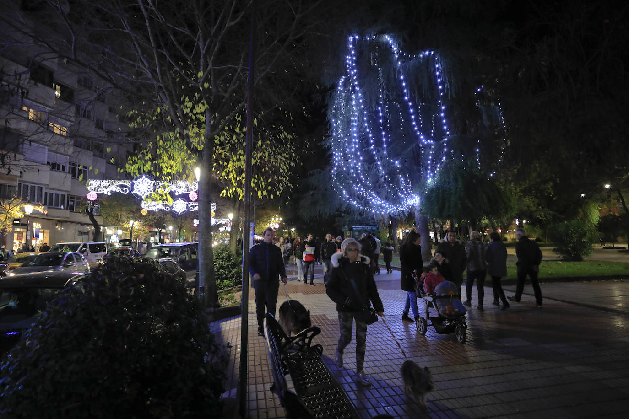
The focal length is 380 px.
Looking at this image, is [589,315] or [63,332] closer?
[63,332]

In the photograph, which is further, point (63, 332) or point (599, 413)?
point (599, 413)

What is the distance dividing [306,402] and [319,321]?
16.0 feet

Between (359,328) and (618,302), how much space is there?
27.5 ft

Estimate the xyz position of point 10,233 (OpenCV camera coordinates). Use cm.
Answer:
(-2459, 191, 3100)

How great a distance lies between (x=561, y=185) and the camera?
64.1 ft

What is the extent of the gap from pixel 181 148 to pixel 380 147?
11.2 metres

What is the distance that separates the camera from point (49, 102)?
3038cm

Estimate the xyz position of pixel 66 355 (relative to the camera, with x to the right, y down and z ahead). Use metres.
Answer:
(-1.53, 0.90, 2.37)

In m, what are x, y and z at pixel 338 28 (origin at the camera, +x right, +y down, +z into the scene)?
(1.04, -7.66, 16.20)

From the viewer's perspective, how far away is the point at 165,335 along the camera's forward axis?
281cm

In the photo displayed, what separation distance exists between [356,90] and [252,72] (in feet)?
48.3

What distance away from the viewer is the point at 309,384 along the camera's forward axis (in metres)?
3.78

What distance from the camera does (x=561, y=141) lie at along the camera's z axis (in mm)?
11109

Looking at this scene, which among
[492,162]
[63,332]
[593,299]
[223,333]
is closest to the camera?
[63,332]

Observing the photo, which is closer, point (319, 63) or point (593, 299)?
point (593, 299)

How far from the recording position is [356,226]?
107 ft

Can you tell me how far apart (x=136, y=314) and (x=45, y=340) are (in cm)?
54

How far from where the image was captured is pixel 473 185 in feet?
48.0

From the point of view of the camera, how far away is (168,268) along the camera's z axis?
1141 cm

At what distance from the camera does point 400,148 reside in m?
19.0

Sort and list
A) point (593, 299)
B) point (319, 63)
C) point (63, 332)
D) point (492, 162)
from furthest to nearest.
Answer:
1. point (492, 162)
2. point (319, 63)
3. point (593, 299)
4. point (63, 332)

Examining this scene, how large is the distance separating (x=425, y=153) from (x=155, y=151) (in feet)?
36.8
